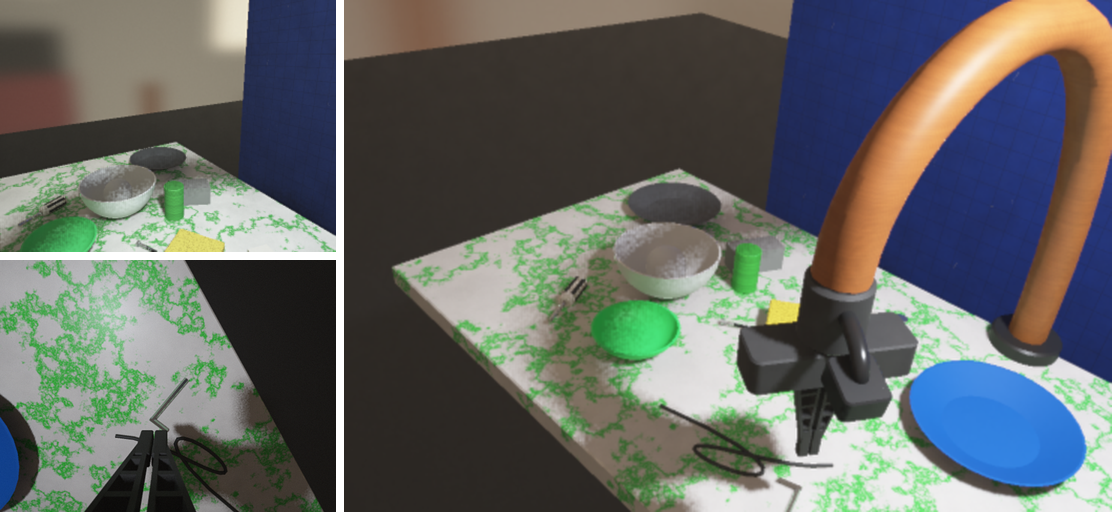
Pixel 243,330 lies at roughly 1.098 m from the camera.
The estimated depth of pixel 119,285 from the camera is 0.188 m.
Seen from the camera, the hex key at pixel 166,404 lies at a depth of 0.207 m.
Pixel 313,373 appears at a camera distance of 1.144 m.
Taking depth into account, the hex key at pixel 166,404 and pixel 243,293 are 1.115 m apart.
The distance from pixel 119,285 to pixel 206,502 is 0.284 m.
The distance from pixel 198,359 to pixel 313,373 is 1.300 m.
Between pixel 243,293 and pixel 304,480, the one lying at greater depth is pixel 243,293.
